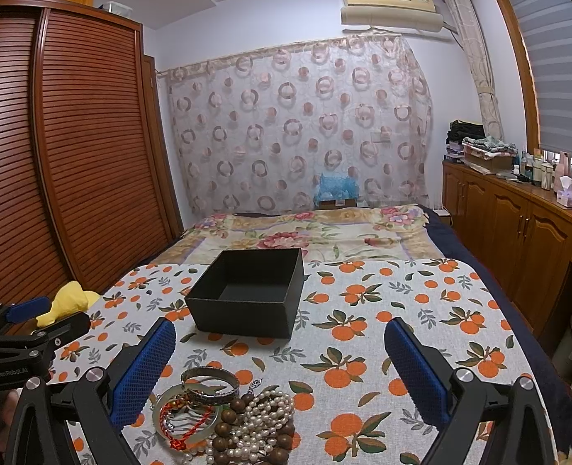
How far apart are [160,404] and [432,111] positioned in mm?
2414

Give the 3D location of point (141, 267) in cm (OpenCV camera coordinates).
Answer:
(-32.9, 7.6, 51.3)

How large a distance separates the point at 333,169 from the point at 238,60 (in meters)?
1.293

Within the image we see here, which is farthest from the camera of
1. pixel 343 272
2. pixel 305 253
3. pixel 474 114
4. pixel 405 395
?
pixel 474 114

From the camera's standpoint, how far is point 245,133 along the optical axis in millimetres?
2090

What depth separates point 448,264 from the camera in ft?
1.205

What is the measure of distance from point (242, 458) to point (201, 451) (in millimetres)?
40

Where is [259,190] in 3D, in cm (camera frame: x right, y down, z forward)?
(-23.6, -37.6, 226.6)

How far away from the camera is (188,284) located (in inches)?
16.65

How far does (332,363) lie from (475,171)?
1834 millimetres

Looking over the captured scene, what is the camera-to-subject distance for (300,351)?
0.264m

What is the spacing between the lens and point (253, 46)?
1.795m

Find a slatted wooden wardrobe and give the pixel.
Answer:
(53,176)

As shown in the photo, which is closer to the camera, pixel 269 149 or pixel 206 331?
pixel 206 331

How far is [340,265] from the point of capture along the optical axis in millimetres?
413

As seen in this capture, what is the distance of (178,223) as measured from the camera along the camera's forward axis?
2.323 meters

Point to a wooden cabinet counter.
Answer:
[531,235]

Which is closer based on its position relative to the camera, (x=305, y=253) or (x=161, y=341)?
(x=161, y=341)

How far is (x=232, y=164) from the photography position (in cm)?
220.9
